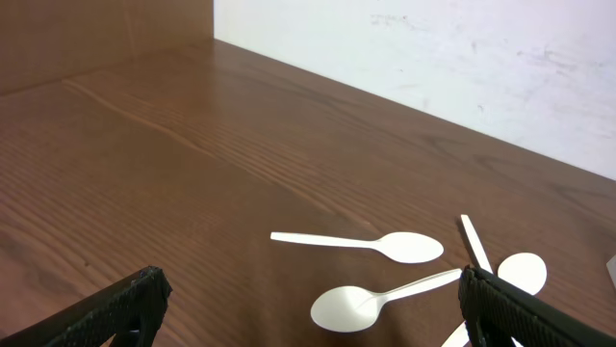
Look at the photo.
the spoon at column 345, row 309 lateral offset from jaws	2.9 centimetres to the right
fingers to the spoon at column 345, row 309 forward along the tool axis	10.4 centimetres
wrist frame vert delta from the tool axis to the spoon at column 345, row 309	13.4 centimetres down
